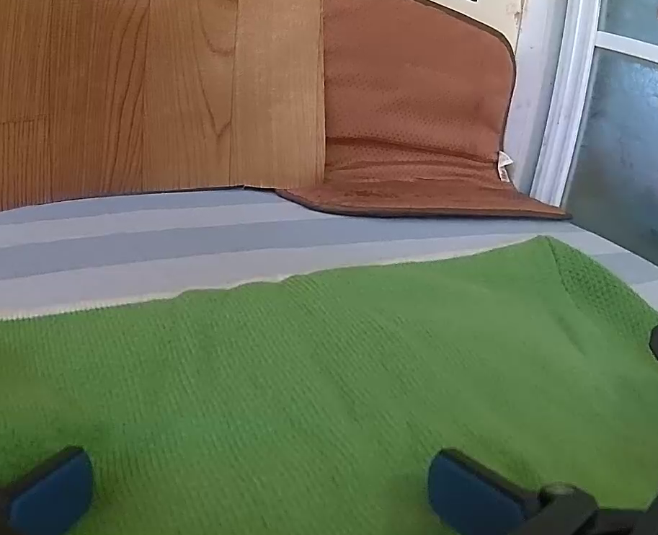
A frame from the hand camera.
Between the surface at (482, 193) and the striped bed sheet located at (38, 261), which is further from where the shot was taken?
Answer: Probably the surface at (482, 193).
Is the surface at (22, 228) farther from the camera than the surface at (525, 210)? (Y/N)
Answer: N
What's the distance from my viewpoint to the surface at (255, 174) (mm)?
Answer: That's 560 mm.
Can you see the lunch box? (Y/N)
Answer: N
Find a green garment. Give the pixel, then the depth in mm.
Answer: (254, 412), 161 mm
